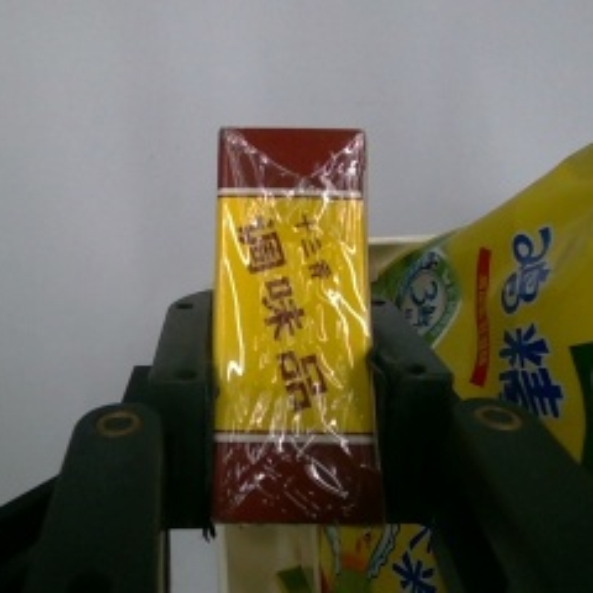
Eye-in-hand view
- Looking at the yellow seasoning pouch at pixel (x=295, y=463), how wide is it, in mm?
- 25 millimetres.
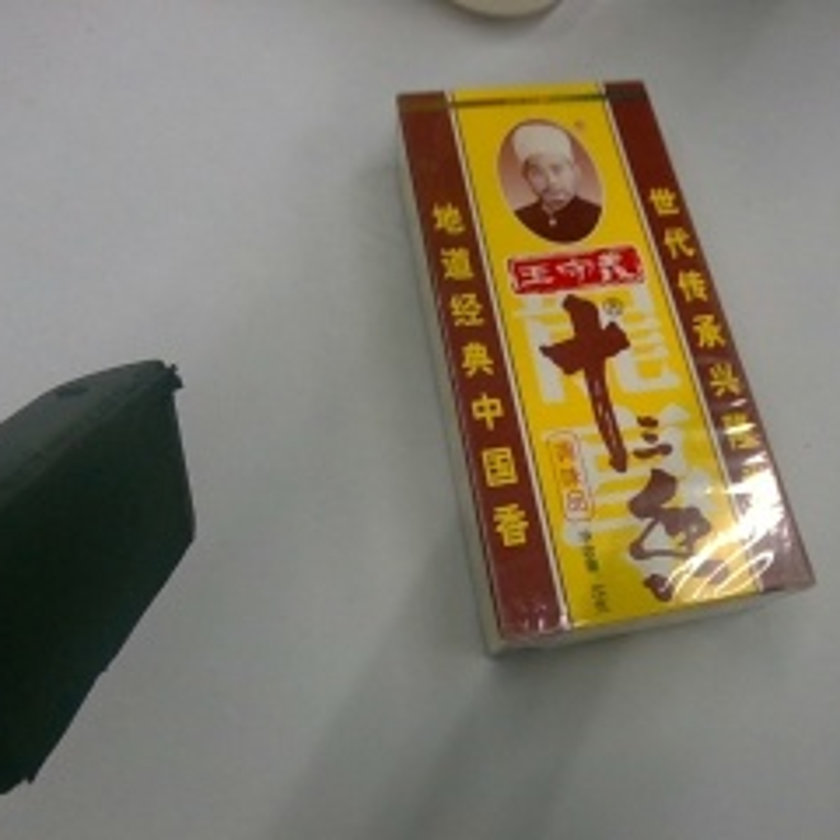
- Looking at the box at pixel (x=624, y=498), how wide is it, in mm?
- 59 millimetres.
